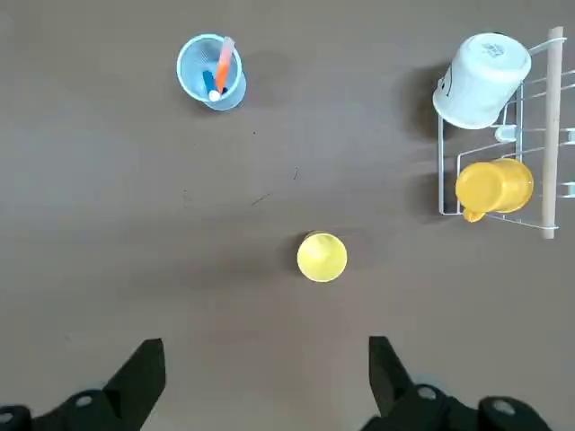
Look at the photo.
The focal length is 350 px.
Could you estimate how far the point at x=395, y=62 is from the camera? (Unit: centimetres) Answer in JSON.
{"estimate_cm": 56.2}
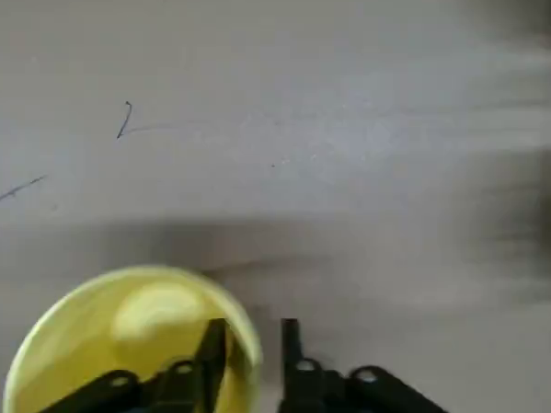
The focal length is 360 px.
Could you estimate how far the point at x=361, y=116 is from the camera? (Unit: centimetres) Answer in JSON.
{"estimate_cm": 19.2}
